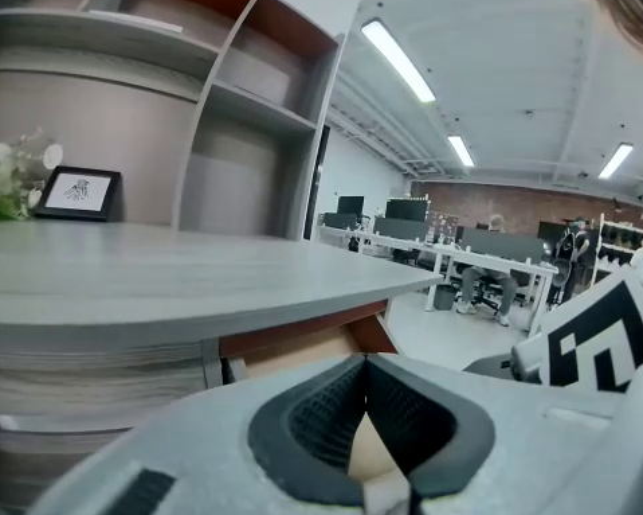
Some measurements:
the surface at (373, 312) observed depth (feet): 0.8
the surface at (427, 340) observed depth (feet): 5.0
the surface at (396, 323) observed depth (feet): 6.1
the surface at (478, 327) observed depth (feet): 5.8
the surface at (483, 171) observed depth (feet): 11.7
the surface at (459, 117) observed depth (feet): 7.7
